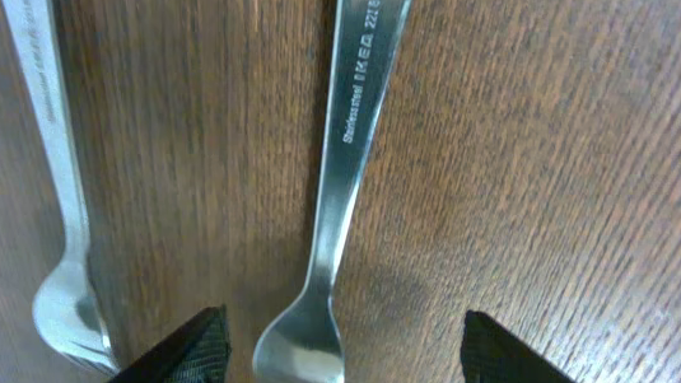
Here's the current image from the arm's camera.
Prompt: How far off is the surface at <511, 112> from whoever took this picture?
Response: 8.6 cm

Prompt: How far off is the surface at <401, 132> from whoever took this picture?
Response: 9.4 cm

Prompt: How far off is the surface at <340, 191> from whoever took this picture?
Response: 10.2 cm

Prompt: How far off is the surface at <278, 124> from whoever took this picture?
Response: 9.9 cm

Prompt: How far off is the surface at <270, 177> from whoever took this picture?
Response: 10.7 cm

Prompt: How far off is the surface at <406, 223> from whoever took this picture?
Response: 10.4 cm

